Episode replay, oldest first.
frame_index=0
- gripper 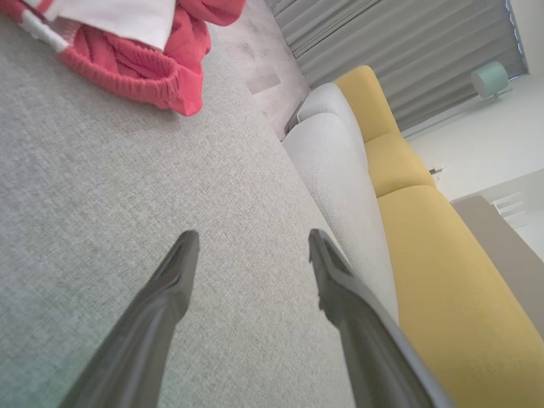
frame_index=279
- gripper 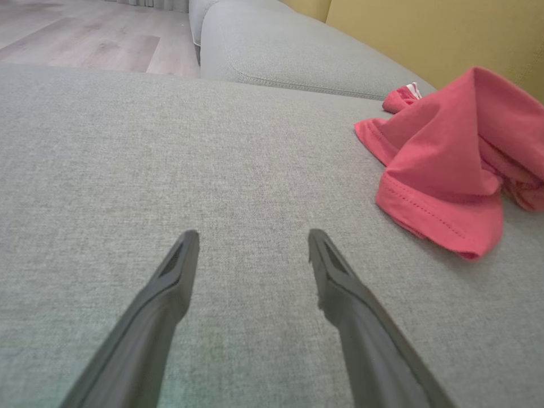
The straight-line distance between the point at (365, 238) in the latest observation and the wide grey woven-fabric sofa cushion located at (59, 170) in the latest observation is 17.8 centimeters.
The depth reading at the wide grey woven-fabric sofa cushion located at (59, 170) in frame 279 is 14.8 centimeters.
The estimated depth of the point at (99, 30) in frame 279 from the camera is 180.6 centimeters.
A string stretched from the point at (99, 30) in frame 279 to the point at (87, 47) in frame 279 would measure 44.6 centimeters.
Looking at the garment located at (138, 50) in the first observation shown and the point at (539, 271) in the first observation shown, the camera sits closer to the garment located at (138, 50) in the first observation shown.
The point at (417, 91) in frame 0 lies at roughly 328.7 centimeters from the camera.
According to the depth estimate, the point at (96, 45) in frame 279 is 154.3 centimeters from the camera.
